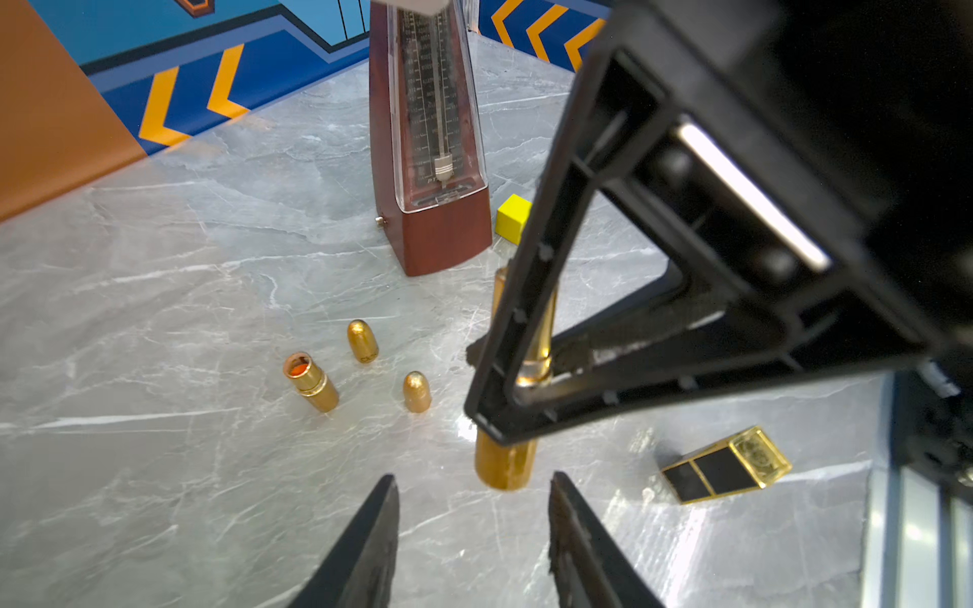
Input: sideways + vertical offset from gripper axis to the yellow block
(in inches) Tell me briefly.
Output: Go 1.4in right and 0.1in up.
Input: How do I get my jaws over to the metronome? Need all three directions. (in inches) Tell me briefly.
Output: Should be 1.5in left, 2.3in up and 8.3in forward.
Input: Is the open gold tube to your left, gripper-wise?
Output: yes
Input: For the fingers to point straight at the lipstick, how much horizontal and vertical travel is needed? (in inches) Tell me briefly.
Output: Adjust 0.3in right and 0.3in up.
Input: Relative to the gripper, is the square black-and-gold case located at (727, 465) on the left?
Output: no
